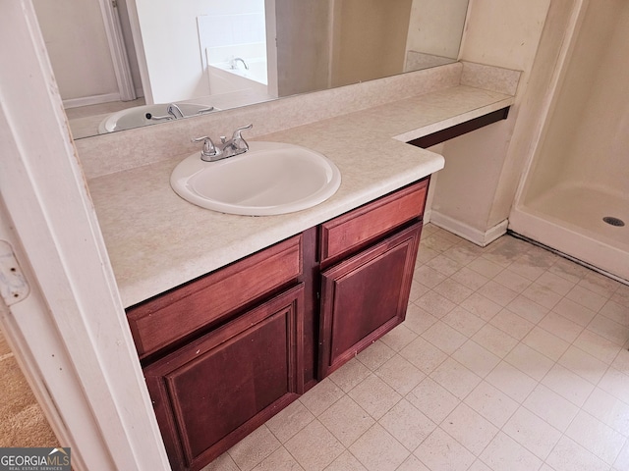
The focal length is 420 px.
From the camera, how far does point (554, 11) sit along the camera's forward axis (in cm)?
179

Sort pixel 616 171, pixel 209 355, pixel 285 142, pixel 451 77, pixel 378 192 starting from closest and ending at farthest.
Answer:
pixel 209 355, pixel 378 192, pixel 285 142, pixel 451 77, pixel 616 171

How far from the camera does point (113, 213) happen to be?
99 centimetres

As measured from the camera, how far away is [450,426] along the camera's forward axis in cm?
141

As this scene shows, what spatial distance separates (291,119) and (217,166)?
1.41ft

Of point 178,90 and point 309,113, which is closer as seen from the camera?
point 178,90

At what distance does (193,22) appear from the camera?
1.20 meters

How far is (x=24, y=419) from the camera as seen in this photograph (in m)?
1.40

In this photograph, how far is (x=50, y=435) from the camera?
1.35 meters

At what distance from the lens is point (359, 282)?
4.22 feet

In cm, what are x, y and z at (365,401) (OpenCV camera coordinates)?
(18, 60, 149)

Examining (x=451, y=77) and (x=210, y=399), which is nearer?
(x=210, y=399)

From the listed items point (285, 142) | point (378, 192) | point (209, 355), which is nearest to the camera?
point (209, 355)

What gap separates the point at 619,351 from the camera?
1.71 meters

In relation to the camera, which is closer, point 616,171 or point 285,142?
point 285,142

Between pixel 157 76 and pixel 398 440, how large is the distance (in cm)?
136

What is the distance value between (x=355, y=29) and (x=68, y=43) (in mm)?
1071

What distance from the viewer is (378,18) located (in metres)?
1.76

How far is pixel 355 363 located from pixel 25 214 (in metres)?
1.38

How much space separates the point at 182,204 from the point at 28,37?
25.3 inches

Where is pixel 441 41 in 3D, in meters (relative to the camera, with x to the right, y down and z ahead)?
(0.62, -0.95, 2.03)

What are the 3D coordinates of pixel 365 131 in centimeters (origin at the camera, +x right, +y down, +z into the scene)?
(18, -38, 150)

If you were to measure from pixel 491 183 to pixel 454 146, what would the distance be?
287mm
